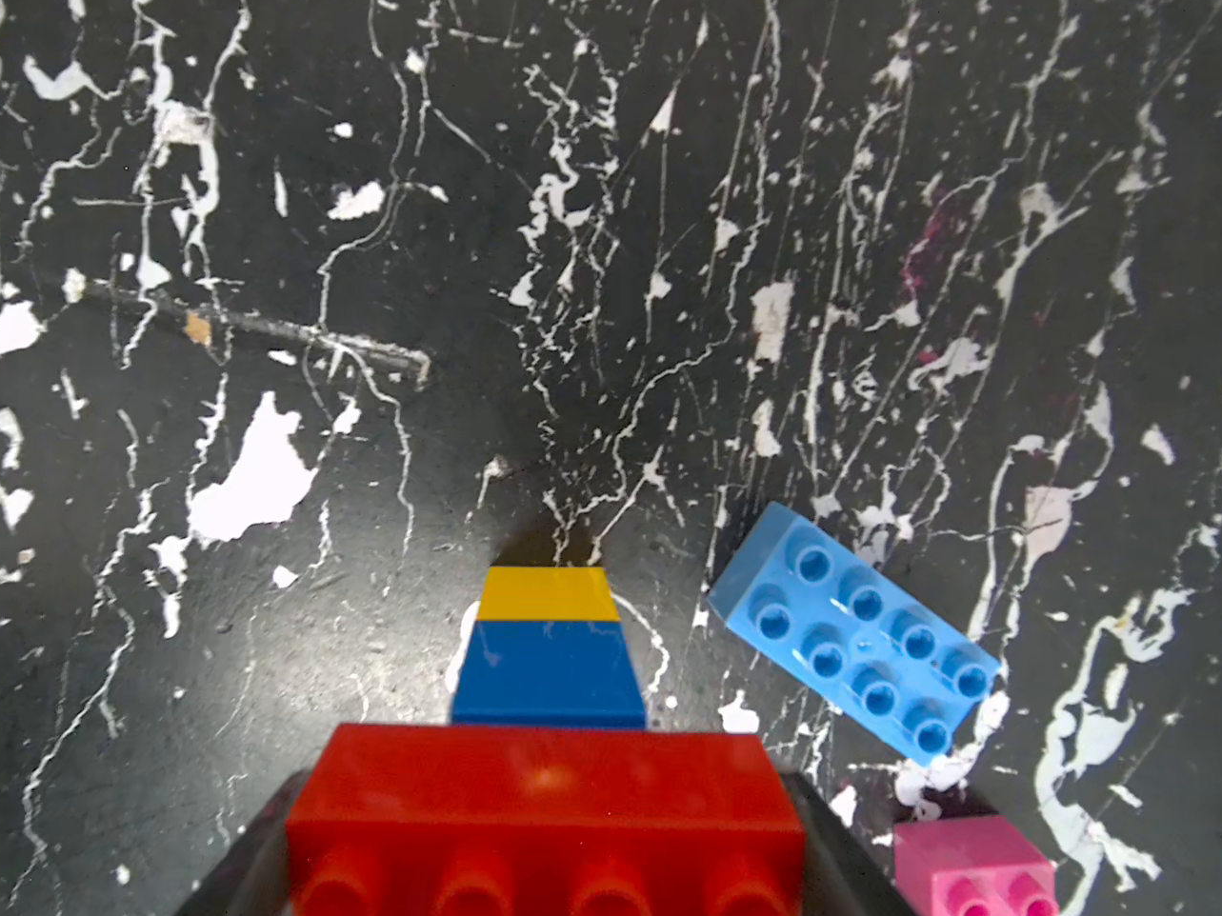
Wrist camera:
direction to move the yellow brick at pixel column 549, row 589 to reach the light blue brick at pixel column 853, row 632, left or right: right
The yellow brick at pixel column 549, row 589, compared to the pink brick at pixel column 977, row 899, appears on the left side in the image.
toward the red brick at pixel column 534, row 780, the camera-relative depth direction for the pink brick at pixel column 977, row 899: closer
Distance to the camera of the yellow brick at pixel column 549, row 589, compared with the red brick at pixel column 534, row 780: farther.
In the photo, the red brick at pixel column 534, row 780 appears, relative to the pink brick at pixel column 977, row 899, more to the left.
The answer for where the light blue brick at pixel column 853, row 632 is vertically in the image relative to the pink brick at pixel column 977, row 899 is up.
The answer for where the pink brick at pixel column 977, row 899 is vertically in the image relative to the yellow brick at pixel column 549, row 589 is down.
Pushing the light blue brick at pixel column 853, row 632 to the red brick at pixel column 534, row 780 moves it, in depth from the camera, closer
